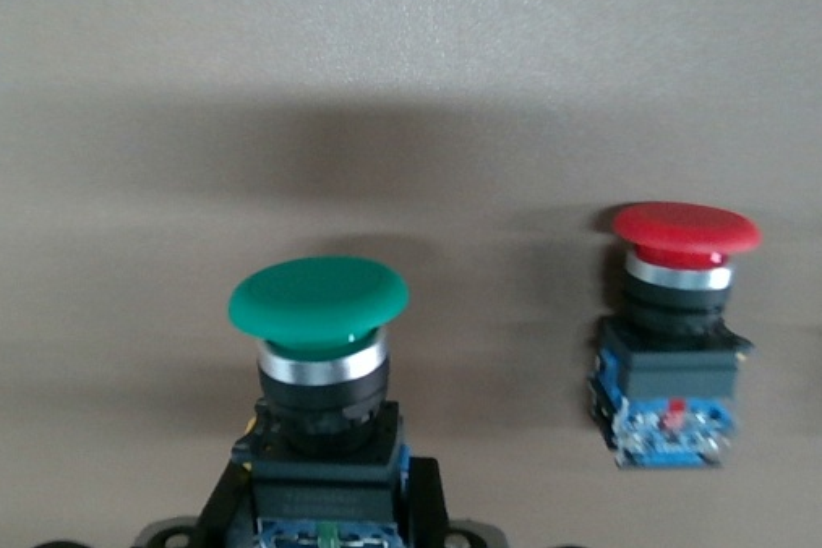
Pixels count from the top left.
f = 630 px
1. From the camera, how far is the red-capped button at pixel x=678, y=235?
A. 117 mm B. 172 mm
B. 172 mm
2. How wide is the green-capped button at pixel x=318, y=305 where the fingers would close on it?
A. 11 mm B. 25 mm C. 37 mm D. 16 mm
C. 37 mm
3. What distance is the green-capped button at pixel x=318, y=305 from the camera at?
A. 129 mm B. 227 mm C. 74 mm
A. 129 mm
